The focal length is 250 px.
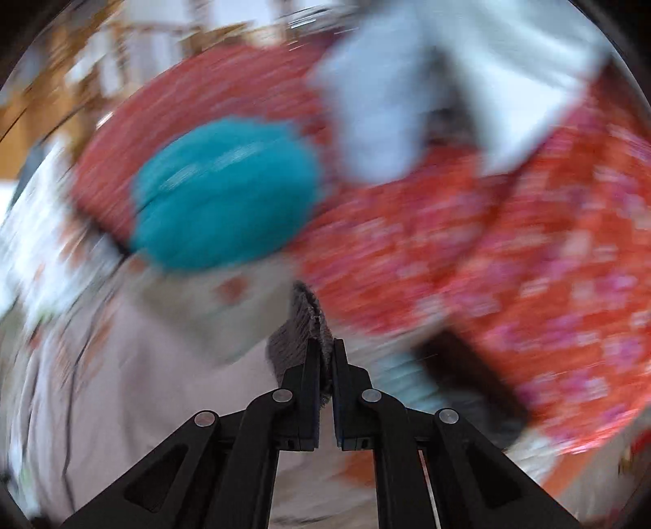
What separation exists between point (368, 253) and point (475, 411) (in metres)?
0.267

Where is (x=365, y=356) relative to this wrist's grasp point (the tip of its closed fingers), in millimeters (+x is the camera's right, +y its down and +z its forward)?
(54, 62, 174)

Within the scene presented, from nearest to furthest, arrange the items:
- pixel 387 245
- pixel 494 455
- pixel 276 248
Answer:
pixel 494 455 → pixel 387 245 → pixel 276 248

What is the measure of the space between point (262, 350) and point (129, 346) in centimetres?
23.8

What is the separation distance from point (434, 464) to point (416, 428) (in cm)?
1.4

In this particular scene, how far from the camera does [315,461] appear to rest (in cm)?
21.4

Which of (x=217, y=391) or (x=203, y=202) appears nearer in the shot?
(x=217, y=391)

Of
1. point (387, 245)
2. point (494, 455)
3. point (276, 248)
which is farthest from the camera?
point (276, 248)

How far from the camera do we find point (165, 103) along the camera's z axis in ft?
1.178

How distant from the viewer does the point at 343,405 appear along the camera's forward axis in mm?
76

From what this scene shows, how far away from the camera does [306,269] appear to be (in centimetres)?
41.6

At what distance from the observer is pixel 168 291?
412 mm

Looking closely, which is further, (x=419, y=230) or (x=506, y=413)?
(x=419, y=230)

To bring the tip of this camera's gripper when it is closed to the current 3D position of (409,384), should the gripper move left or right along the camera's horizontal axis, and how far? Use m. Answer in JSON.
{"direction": "right", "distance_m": 0.102}

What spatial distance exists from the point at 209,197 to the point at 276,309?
0.210m

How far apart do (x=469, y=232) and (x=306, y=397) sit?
27.7 cm

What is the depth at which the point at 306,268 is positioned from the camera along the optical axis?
418mm

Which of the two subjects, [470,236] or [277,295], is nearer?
[470,236]

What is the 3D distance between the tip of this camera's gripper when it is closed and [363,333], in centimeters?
21.0

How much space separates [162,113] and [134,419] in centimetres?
57.9

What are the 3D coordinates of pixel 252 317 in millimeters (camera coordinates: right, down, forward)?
(-108, 59, 372)

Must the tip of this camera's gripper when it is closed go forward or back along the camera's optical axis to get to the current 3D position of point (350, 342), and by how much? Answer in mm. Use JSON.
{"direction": "forward", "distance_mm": 193}

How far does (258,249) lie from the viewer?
0.417 meters

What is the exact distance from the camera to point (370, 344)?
315mm

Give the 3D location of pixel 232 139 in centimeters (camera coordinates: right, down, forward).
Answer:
(-15.9, -24.8, 37.6)

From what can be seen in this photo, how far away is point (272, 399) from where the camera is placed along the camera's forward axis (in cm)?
7.2

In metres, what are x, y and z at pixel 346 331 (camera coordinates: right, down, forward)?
(0.034, 0.072, 0.334)
